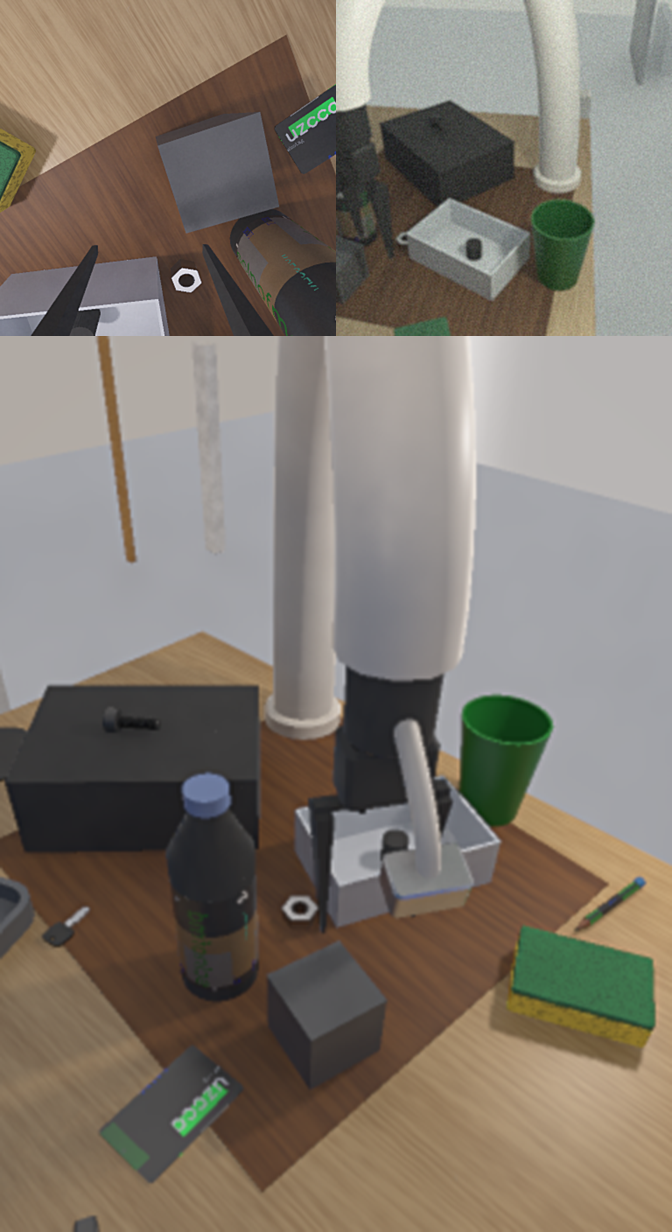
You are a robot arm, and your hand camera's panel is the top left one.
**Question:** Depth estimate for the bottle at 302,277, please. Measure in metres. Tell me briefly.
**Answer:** The camera is separated from the bottle at 302,277 by 0.130 m.

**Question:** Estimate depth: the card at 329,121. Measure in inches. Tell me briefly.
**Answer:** The card at 329,121 is at a depth of 7.6 in.

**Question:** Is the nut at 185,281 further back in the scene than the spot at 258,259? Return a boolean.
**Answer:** true

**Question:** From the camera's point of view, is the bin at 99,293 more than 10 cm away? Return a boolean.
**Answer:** true

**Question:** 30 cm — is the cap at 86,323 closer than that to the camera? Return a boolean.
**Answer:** true

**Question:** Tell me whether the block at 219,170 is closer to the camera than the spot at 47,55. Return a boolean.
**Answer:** true

